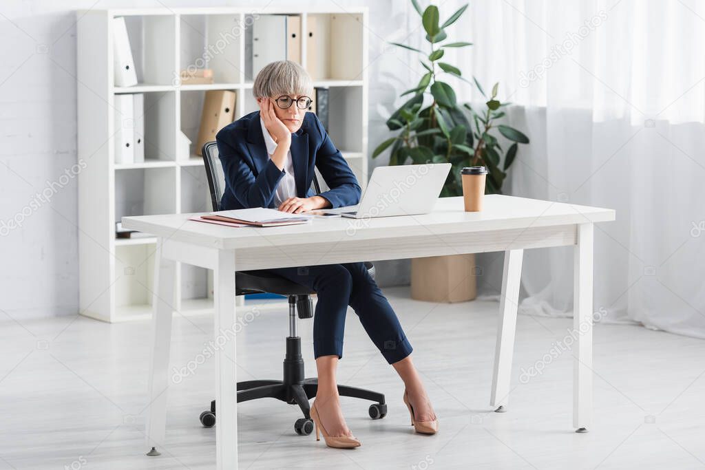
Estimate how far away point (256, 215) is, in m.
4.50
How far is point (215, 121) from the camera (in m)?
8.00
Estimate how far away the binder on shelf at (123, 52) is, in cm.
747.4
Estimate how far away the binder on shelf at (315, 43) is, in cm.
830.6
